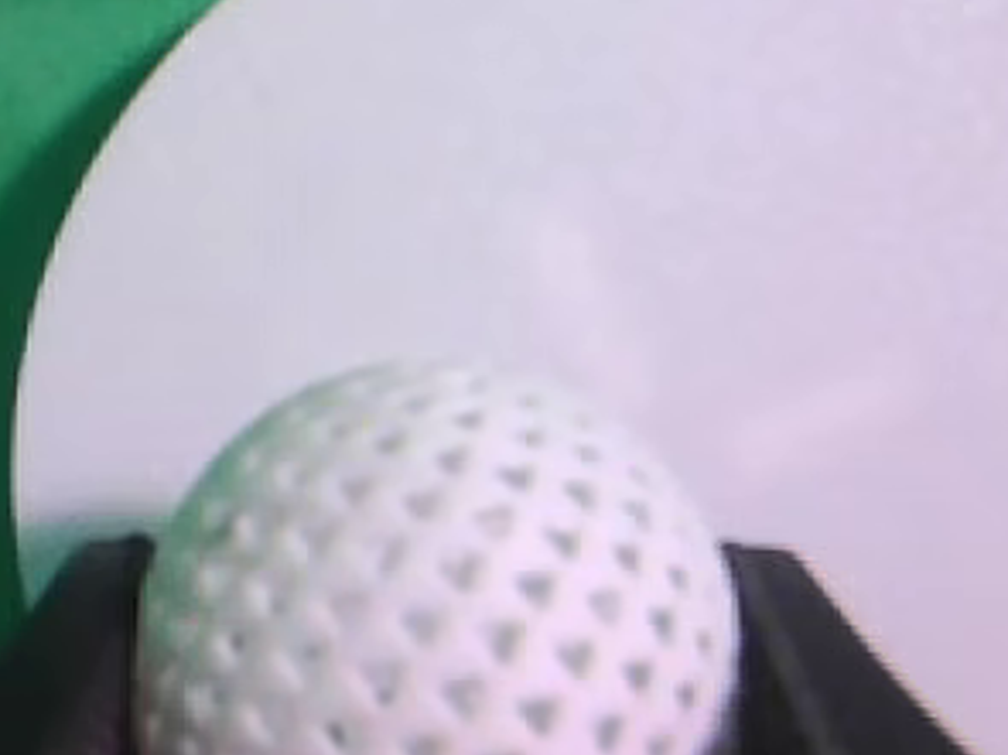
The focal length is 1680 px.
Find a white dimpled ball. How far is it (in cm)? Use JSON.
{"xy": [435, 654], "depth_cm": 9.4}
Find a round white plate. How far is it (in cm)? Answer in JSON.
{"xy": [726, 128], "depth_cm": 15.9}
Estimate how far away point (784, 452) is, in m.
0.162
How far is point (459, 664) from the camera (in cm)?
9.4
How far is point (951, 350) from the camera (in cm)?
16.0
